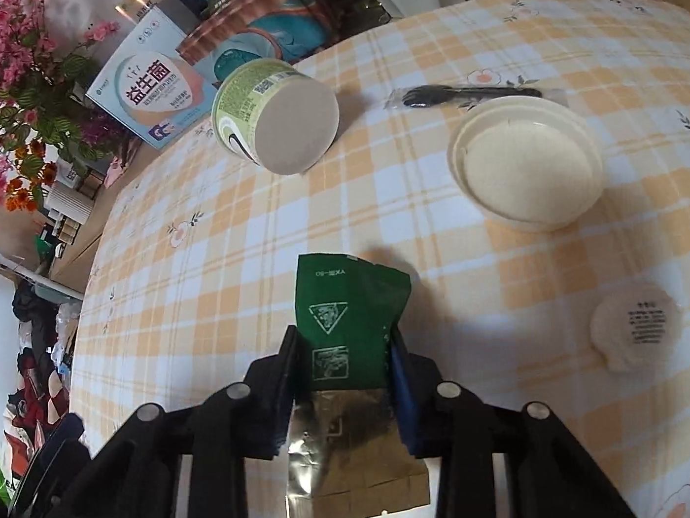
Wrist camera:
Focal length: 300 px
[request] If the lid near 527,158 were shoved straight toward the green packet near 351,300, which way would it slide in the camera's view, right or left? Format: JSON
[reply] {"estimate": "left"}
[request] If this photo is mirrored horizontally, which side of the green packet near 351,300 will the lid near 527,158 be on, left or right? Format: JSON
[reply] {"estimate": "left"}
